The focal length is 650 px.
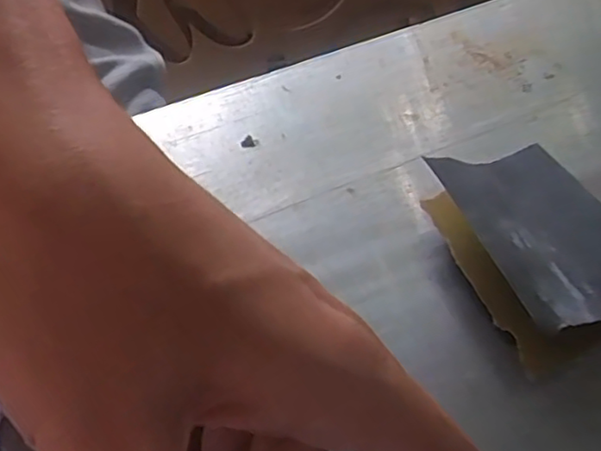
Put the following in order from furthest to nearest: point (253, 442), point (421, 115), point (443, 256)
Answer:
1. point (421, 115)
2. point (443, 256)
3. point (253, 442)

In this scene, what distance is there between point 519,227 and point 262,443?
10.1 centimetres

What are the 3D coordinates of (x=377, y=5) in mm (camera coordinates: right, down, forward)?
(137, -391, 1154)

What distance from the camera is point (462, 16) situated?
27.6cm

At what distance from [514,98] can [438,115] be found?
0.03m

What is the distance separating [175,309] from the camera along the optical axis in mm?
116

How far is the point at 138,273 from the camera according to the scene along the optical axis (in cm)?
11.5

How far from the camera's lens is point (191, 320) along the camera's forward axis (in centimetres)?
11.7

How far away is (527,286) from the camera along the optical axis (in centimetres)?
18.0

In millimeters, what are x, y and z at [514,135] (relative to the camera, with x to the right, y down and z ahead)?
(78, -33, 236)

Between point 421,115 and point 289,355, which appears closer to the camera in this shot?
point 289,355

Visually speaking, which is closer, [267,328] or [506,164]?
[267,328]

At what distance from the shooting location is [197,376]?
0.12 meters

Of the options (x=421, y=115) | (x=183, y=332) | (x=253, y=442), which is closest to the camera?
(x=183, y=332)

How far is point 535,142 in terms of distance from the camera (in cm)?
23.1

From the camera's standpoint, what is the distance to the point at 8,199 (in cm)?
11.1

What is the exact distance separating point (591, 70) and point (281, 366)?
0.651ft

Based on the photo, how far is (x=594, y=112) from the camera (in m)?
0.24

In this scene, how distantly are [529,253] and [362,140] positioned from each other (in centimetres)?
8.4

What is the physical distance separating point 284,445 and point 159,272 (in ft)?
0.20

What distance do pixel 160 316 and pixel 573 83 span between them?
7.87 inches

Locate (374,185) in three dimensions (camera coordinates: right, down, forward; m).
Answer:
(0.027, -0.014, 0.234)

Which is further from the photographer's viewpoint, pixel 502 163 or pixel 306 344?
pixel 502 163
